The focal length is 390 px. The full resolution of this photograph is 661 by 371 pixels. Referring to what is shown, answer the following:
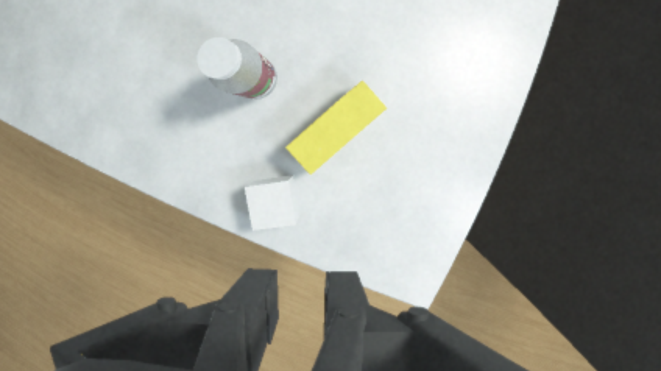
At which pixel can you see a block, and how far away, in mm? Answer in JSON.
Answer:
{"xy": [335, 127], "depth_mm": 354}

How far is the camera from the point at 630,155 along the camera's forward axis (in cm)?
56.7

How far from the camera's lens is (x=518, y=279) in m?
0.796

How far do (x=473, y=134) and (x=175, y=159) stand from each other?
1.080 ft

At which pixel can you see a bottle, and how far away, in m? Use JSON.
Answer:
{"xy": [247, 66], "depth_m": 0.285}

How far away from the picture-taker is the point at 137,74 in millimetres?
397

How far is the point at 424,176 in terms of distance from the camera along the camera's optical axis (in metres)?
0.410

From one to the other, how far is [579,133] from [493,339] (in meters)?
0.981

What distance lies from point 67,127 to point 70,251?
1287 millimetres

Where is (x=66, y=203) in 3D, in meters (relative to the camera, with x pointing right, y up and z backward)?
(-1.084, -0.069, -1.345)

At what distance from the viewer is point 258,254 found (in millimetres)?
1358

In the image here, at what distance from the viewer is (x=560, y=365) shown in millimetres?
1423

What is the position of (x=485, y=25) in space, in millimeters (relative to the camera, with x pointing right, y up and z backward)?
(171, 176, -382)

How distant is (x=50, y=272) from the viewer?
1.398m

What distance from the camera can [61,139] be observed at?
410mm

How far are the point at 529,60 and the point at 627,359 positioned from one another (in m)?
0.441
